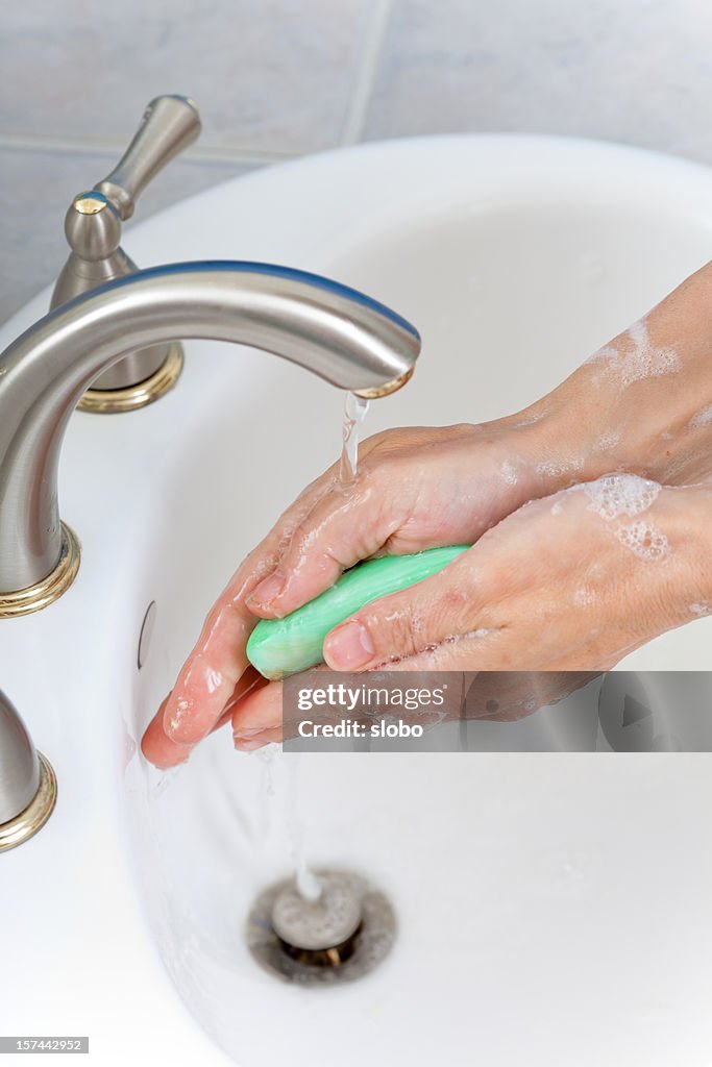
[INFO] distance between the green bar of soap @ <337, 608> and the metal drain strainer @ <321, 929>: 12.8 cm
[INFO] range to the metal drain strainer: 73.9 cm
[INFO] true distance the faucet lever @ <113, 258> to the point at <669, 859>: 30.6 cm
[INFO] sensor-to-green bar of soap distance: 69.6 cm
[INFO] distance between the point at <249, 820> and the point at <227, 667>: 8.3 cm
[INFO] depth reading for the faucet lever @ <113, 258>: 73.1 cm
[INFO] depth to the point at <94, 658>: 69.0 cm
